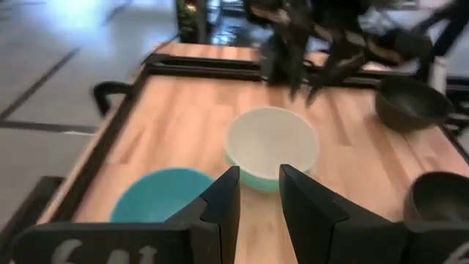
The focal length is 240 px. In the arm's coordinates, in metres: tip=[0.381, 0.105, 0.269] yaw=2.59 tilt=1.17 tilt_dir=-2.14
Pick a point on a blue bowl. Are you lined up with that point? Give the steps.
Blue bowl: at (158, 195)
Spot straight below the gripper: below the image
Offset right in the image ≈ -0.119 m
Offset up in the image ≈ 0.128 m
Image right, in the arm's axes = (cos(yaw), sin(yaw)) = (cos(2.59), sin(2.59)) = (-0.852, 0.524)
Image up, in the arm's axes = (-sin(yaw), cos(yaw)) = (-0.524, -0.852)
Move = offset right × image right + offset up × image up = -0.119 × (-0.852, 0.524) + 0.128 × (-0.524, -0.852) = (0.034, -0.171) m
Target = tip + move = (0.381, 0.105) + (0.034, -0.171) = (0.415, -0.066) m
Distance to move = √(0.034² + (-0.171)²) = 0.174 m
Lined up (within 0.02 m)? 0.174 ≥ 0.02, so no
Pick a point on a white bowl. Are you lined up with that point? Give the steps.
White bowl: at (272, 140)
Spot straight below the gripper: below the image
Offset right in the image ≈ 0.060 m
Offset up in the image ≈ 0.231 m
Image right, in the arm's axes = (cos(yaw), sin(yaw)) = (cos(2.59), sin(2.59)) = (-0.852, 0.524)
Image up, in the arm's axes = (-sin(yaw), cos(yaw)) = (-0.524, -0.852)
Move = offset right × image right + offset up × image up = 0.060 × (-0.852, 0.524) + 0.231 × (-0.524, -0.852) = (-0.172, -0.165) m
Target = tip + move = (0.381, 0.105) + (-0.172, -0.165) = (0.209, -0.060) m
Distance to move = √((-0.172)² + (-0.165)²) = 0.238 m
Lined up (within 0.02 m)? 0.238 ≥ 0.02, so no
